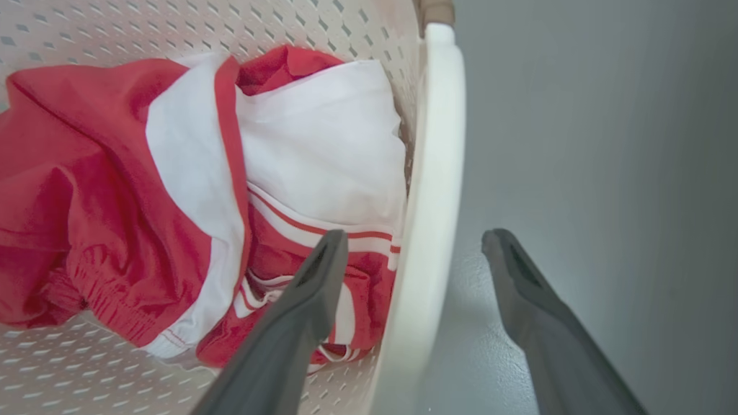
Q1. Of the plain grey floor located at (628, 133) and the laundry basket located at (88, 400), which sits deeper in the scene?
A: the laundry basket B: the plain grey floor
A1. B

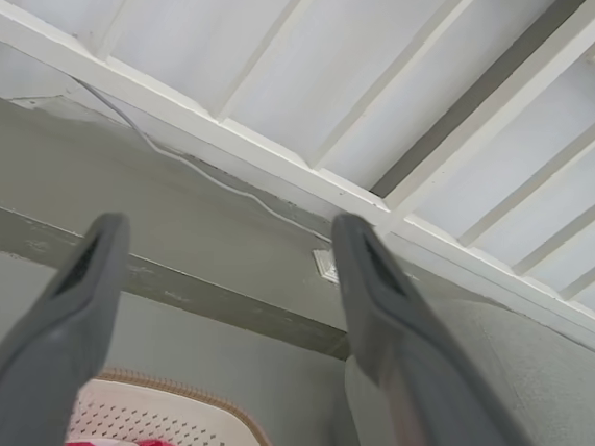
Q2. Of the spot at (501, 347) and the spot at (499, 100), which sits deeper in the scene?
A: the spot at (499, 100) B: the spot at (501, 347)
A2. A

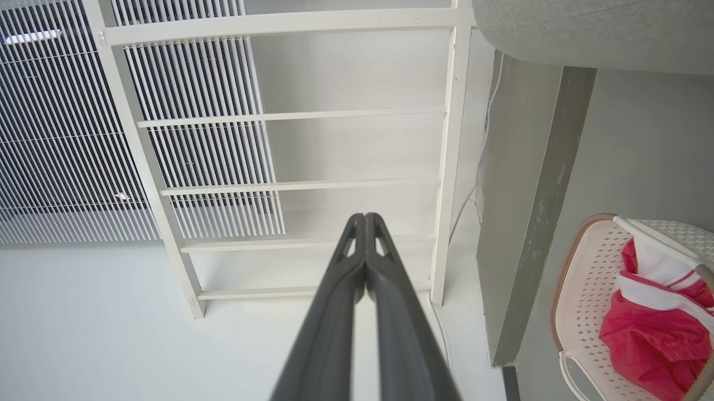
Q3. Of the basket located at (583, 290) and the spot at (395, 84), which sits deeper in the scene?
A: the basket located at (583, 290) B: the spot at (395, 84)
A3. B

